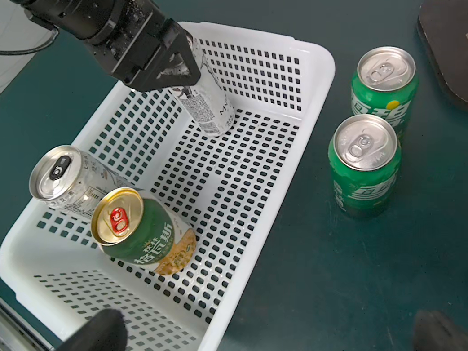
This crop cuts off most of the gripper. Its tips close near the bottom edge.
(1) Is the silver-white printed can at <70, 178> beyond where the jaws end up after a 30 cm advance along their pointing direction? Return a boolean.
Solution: false
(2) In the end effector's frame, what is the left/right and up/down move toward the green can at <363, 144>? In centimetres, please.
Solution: It's 9.2 cm right and 2.7 cm down.
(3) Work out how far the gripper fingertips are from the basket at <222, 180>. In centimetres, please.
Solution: Around 33.2 cm, I'd say.
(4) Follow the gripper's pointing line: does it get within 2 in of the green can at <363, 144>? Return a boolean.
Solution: false
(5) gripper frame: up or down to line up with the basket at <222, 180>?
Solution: It's down in the gripper's frame.
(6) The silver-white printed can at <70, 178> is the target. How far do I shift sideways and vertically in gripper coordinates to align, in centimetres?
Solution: You'd move 18.1 cm left and 5.5 cm down.
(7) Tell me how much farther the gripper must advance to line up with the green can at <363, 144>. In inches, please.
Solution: 7.5 in in the pointing direction.
